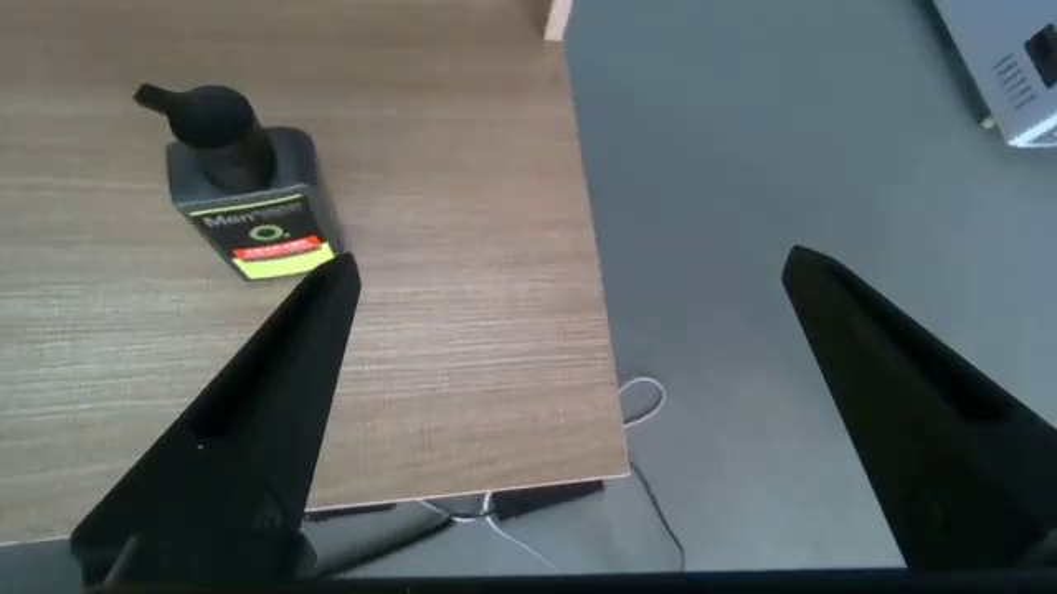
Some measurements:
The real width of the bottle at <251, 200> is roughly 0.065 metres.
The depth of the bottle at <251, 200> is 0.248 metres.
